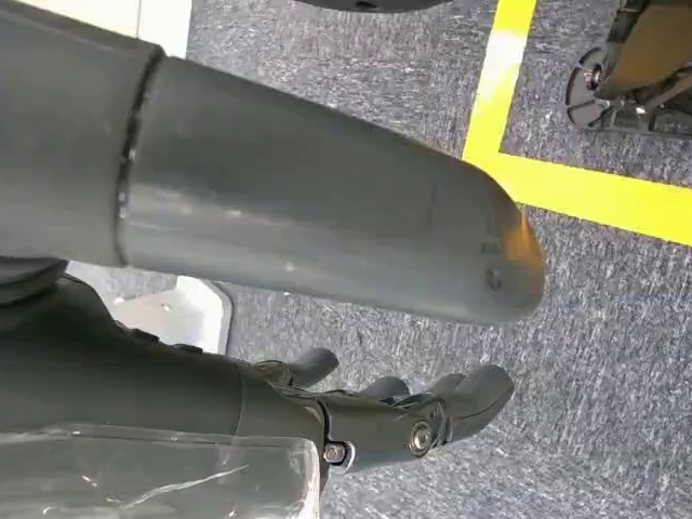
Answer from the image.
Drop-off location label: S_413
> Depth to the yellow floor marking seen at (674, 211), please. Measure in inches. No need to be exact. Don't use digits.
nineteen inches
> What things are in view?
Robot hand, large grey rounded part, clear plastic cover, carpeted floor, floor tape, dark equipment
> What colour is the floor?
Speckled grey
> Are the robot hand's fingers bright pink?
No, they're dark grey or black
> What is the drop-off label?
S_413
